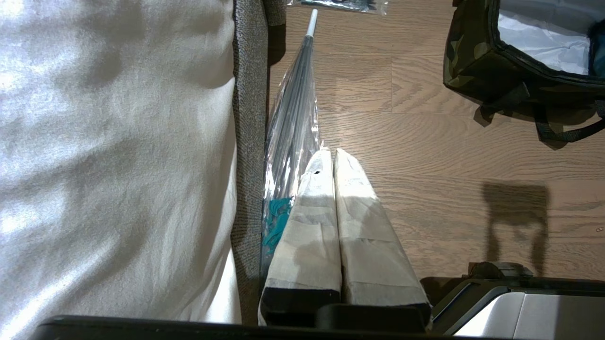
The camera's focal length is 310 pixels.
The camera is 25 inches above the floor.
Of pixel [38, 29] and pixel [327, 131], pixel [327, 131] is lower.
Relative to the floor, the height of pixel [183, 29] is 18 inches.
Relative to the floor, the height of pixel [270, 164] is 2 inches.
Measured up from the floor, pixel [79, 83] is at 21 inches.
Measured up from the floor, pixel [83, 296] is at 20 inches.
